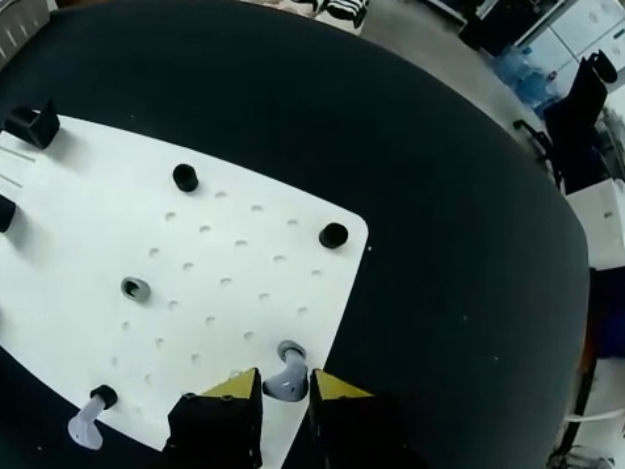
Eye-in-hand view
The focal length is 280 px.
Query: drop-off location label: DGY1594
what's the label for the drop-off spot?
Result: the drop-off label is DGY1594.
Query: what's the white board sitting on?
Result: the white board is sitting on a dark tabletop.
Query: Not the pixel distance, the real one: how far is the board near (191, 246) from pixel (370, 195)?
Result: 11 centimetres
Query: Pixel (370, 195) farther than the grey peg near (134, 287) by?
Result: 6 centimetres
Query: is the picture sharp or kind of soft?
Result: it's a bit soft, especially in the background, but the main things are still easy to make out.
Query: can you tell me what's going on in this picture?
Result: a black gripper with yellow on its fingers is at a pale, bent piece over a white board with small black and grey cylinders on it, with a room in the background.
